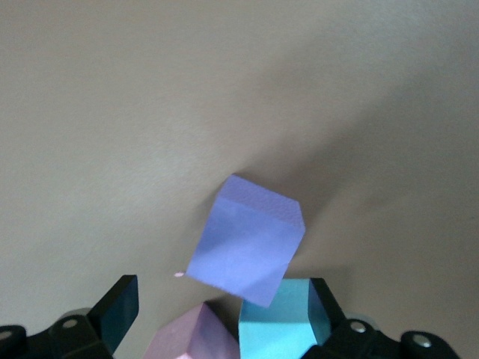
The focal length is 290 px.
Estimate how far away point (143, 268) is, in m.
0.26
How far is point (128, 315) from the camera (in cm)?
13.8
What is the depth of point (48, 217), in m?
0.25
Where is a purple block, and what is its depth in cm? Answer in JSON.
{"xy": [253, 232], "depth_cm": 18.0}
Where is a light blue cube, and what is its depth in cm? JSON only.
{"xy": [277, 332], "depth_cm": 19.5}
